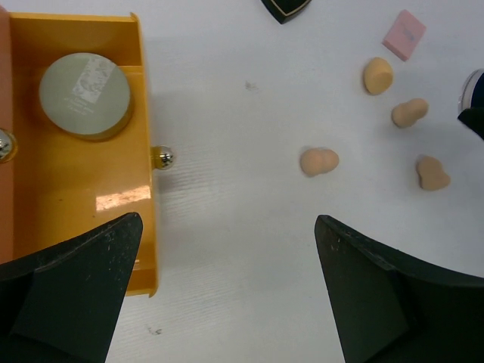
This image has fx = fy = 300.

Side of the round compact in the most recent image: left.
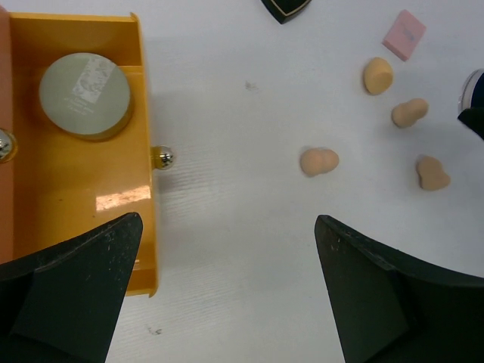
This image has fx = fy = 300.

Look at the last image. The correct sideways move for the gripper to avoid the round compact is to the right.
